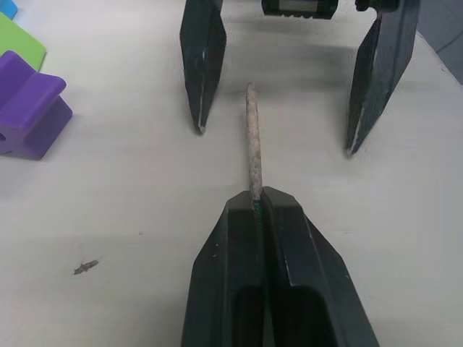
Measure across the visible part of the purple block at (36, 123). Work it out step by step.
True size ≈ 3.5 cm
Opposite edges: (36, 71), (36, 158)
Apparent size = 158 − 71 = 87 px
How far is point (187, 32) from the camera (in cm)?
11.9
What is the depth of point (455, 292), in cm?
8.3
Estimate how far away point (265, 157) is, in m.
0.11
